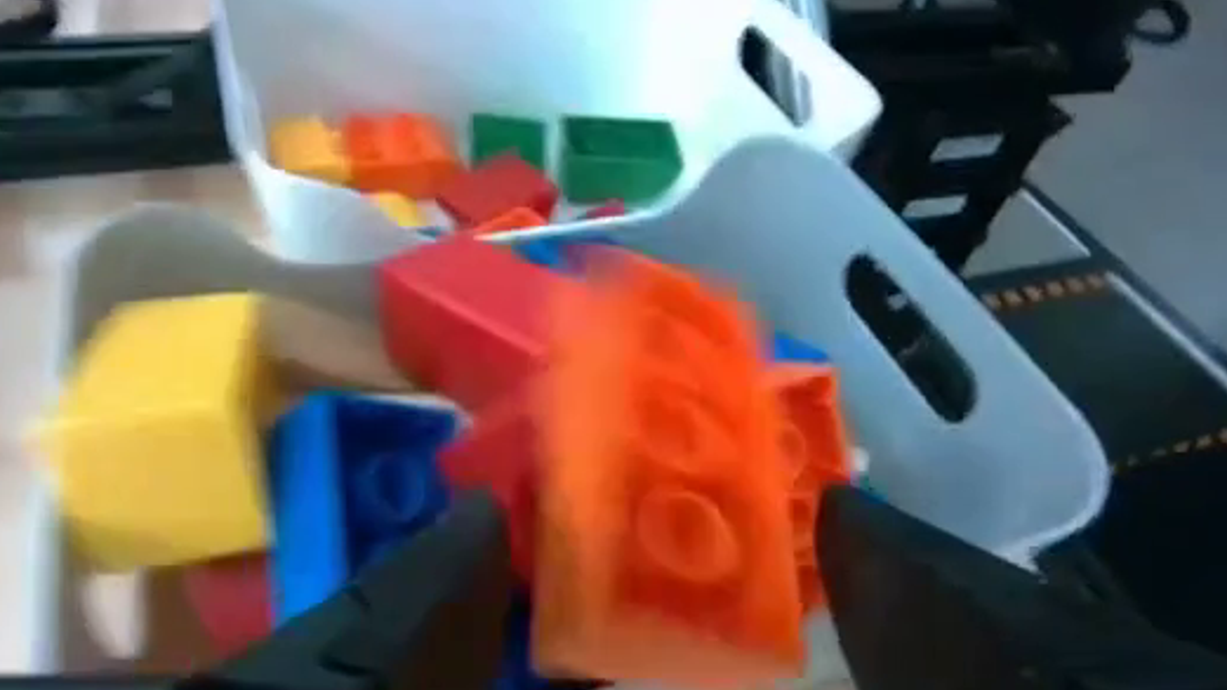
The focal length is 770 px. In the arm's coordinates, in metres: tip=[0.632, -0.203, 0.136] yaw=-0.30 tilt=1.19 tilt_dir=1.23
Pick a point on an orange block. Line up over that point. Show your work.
Orange block: pixel (672, 493)
Going straight down, the gripper lands at: (663, 526)
Gap right in the image ≈ 0.000 m
Gap up in the image ≈ 0.000 m
Image right, in the arm's axes = (cos(yaw), sin(yaw)) = (cos(-0.30), sin(-0.30)) = (0.955, -0.296)
Image up, in the arm's axes = (-sin(yaw), cos(yaw)) = (0.296, 0.955)
Move = gap right × image right + gap up × image up = 0.000 × (0.955, -0.296) + 0.000 × (0.296, 0.955) = (0.000, 0.000) m
Goal = tip + move = (0.632, -0.203) + (0.000, 0.000) = (0.632, -0.203) m
Distance to move = √(0.000² + 0.000²) = 0.000 m
Lined up to begin with (within 0.02 m)? 0.000 < 0.02, so yes
